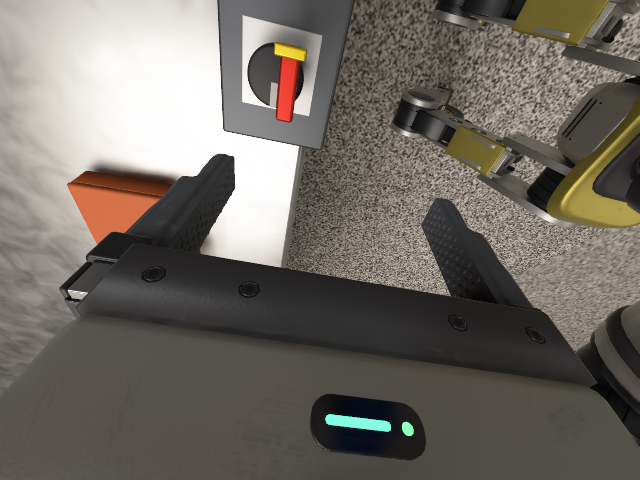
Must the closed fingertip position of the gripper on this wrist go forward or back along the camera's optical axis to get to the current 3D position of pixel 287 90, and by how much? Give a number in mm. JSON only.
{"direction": "forward", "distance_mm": 83}

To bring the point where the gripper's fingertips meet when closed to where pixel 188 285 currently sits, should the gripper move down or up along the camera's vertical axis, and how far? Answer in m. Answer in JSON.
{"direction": "down", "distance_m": 0.036}

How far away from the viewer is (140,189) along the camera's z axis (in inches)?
13.94

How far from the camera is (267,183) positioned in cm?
37.4

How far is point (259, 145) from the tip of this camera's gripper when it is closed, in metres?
0.23

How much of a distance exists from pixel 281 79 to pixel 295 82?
0.039ft

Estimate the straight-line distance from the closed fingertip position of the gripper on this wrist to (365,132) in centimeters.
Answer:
113.6

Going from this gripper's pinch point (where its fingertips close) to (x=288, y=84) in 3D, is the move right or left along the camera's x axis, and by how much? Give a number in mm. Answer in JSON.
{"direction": "left", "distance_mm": 35}

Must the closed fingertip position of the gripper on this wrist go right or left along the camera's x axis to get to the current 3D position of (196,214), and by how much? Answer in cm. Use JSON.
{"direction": "left", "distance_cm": 5.5}

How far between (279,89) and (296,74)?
19 mm

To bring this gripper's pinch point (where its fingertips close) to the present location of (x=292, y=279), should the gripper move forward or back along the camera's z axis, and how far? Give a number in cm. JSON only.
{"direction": "back", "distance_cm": 8.5}

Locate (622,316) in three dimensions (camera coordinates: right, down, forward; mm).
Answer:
(305, 77, 269)

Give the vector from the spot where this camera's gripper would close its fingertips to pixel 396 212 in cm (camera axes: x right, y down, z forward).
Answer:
(41.4, -12.5, 132.2)

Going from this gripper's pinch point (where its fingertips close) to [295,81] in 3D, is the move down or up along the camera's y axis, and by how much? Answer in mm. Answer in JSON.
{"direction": "up", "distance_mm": 110}

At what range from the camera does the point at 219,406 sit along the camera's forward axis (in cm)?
4.1

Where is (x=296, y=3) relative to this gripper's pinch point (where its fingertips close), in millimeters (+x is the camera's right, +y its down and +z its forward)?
(-29, -182, 85)

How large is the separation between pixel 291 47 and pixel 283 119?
5.7 cm

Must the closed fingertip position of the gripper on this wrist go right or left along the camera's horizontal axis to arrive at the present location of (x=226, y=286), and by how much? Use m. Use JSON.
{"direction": "left", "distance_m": 0.029}

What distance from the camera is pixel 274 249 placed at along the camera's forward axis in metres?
0.46

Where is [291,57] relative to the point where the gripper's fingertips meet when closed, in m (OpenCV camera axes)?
(-0.031, -0.119, 0.062)
